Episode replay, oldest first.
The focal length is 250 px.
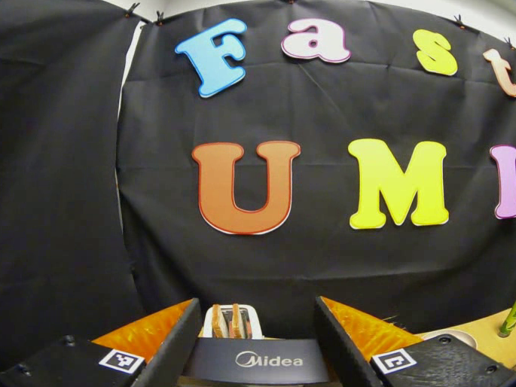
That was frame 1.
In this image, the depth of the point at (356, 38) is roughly 62 centimeters.
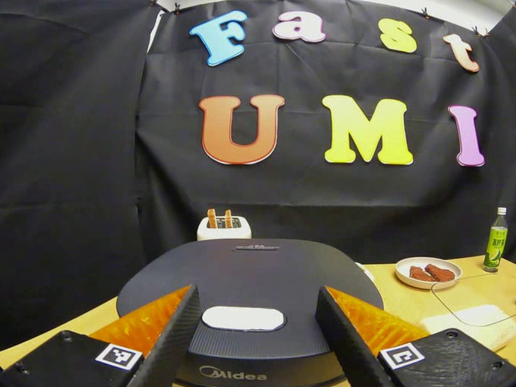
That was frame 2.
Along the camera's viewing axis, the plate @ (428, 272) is 53 centimeters out.
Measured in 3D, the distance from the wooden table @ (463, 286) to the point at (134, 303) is 69 centimeters.
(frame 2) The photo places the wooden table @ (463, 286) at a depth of 40 centimeters.
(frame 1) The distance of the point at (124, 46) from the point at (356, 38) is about 85 centimeters.
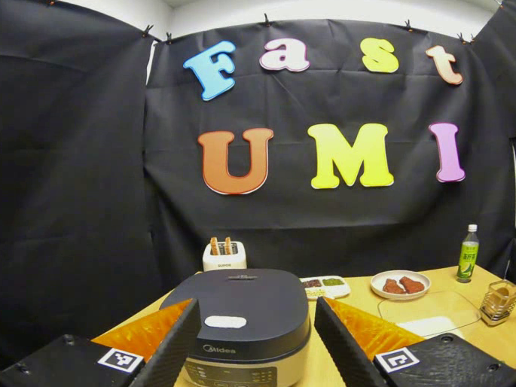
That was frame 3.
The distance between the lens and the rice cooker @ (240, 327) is 23 centimeters.
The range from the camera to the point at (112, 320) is 74 centimeters.
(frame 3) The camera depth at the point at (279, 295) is 32 centimeters.
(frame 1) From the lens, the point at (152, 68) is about 72 centimeters away.
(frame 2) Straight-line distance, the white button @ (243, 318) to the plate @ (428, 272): 65 centimeters.
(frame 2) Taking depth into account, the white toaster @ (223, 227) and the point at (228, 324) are 44 centimeters apart.
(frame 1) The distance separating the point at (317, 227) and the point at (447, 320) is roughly 72 centimeters.
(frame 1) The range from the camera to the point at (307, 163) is 68 centimeters.
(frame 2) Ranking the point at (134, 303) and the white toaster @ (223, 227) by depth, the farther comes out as the white toaster @ (223, 227).
